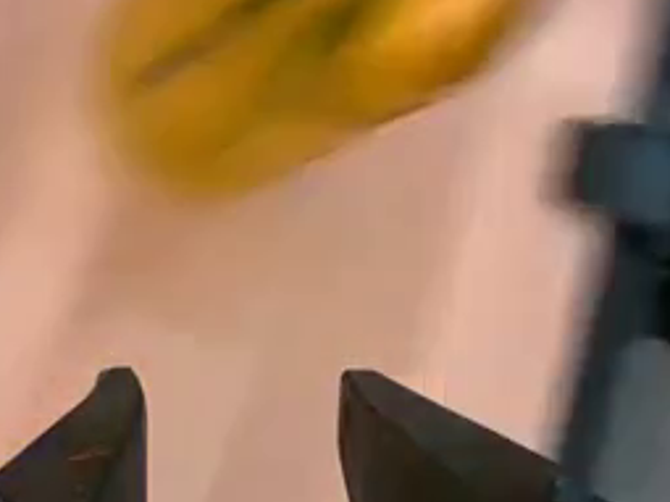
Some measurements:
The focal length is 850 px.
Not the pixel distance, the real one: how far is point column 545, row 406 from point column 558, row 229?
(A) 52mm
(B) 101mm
(A)
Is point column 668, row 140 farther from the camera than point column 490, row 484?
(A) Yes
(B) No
(A)
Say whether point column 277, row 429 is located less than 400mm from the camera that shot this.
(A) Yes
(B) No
(A)
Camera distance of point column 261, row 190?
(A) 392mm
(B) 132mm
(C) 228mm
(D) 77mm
(C)
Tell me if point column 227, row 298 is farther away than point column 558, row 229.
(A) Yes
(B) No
(B)
